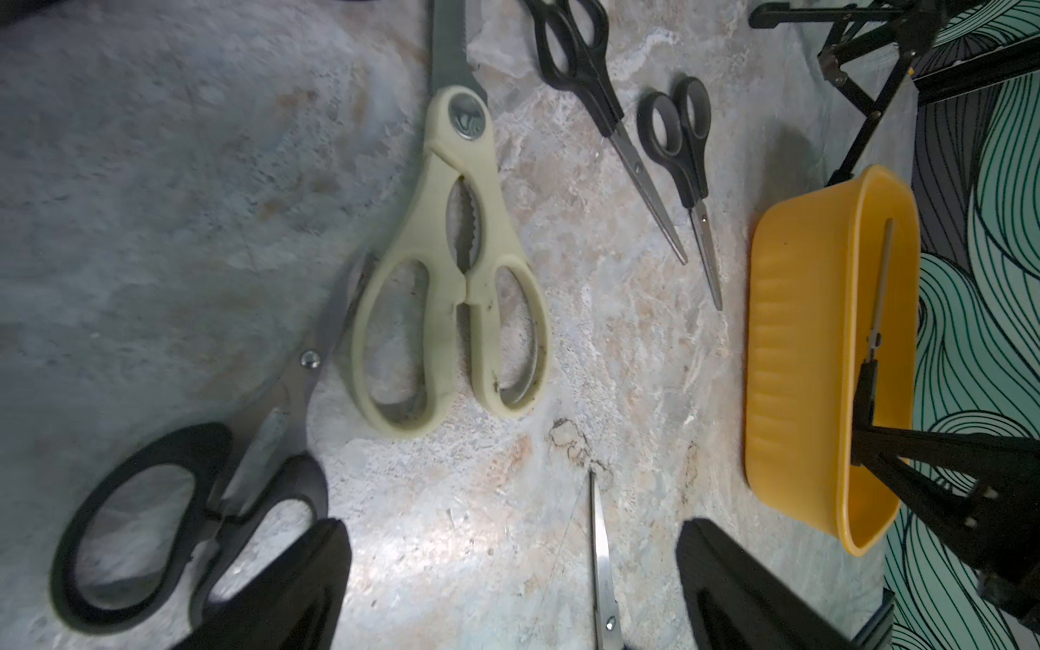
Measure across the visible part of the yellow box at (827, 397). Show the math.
Actual span ≈ 21.0 cm
Edges: (821, 530), (839, 184)
Span in pixels = √((839 - 821)² + (530 - 184)²) = 346 px
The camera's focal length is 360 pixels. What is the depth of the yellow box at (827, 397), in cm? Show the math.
Distance from the camera = focal length × actual span / span in pixels = 360 × 21.0 / 346 = 21.8 cm
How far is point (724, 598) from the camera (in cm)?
7.5
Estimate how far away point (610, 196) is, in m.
0.19
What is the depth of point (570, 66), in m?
0.17
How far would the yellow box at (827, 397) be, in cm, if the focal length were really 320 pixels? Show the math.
Distance from the camera = focal length × actual span / span in pixels = 320 × 21.0 / 346 = 19.4 cm
